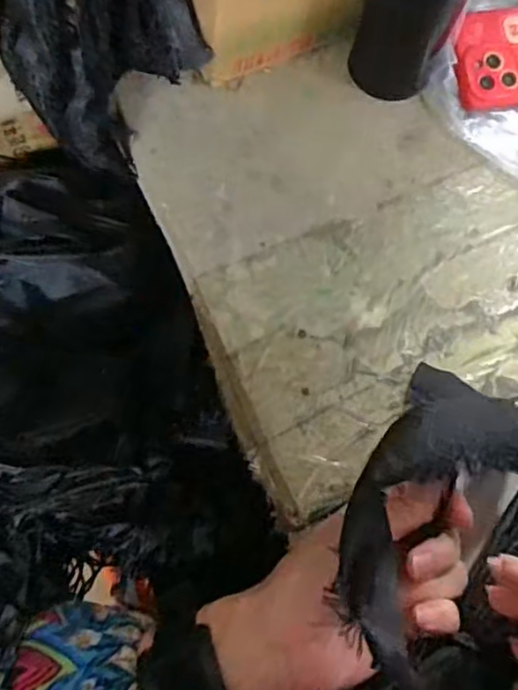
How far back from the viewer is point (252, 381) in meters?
0.396

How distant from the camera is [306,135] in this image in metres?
0.441

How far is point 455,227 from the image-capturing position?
43.2 centimetres

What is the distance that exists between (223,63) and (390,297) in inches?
8.11

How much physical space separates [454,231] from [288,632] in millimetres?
282

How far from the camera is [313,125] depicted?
443 millimetres

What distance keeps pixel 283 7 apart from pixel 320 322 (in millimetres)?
217

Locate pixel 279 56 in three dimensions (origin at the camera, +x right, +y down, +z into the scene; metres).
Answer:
(0.016, -0.218, 0.443)

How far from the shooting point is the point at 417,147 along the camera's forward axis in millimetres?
445

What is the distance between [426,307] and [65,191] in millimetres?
310

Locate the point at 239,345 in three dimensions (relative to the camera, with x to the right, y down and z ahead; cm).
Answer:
(-1.3, -0.1, 40.3)

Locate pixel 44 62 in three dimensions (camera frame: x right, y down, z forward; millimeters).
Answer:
(-129, -171, 359)

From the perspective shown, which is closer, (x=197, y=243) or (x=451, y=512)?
(x=451, y=512)

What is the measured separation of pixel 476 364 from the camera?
0.410 meters

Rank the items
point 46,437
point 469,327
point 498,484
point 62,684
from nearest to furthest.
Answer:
point 62,684
point 498,484
point 469,327
point 46,437

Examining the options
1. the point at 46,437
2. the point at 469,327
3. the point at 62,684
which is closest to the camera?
the point at 62,684

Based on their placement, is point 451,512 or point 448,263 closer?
point 451,512

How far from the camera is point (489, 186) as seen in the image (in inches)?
17.48

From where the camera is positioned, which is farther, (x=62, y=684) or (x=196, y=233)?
(x=196, y=233)

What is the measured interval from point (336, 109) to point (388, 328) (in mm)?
173

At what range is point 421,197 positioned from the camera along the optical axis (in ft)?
1.434

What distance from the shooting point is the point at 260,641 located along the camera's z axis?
0.301 m

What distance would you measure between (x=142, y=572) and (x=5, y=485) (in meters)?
0.250
